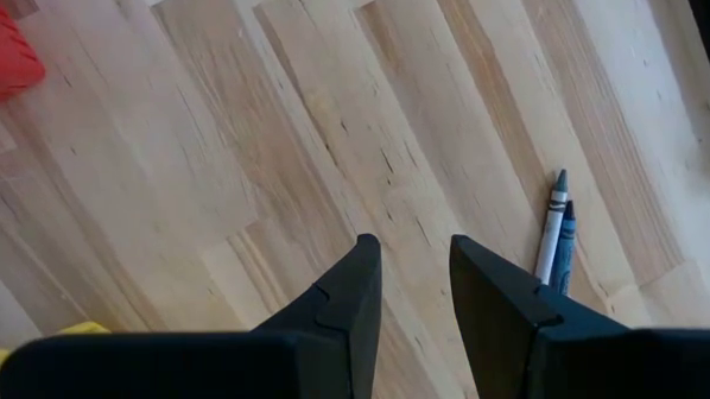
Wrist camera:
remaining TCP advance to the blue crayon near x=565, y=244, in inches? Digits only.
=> 4.2
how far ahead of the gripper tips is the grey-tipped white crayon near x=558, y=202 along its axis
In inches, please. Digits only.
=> 4.4
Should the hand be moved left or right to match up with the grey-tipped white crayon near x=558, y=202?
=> right
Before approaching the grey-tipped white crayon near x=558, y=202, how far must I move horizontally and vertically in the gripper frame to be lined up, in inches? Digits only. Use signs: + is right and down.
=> (3.6, 1.3)
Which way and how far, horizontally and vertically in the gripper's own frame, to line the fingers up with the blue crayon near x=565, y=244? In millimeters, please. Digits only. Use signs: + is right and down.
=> (97, 58)
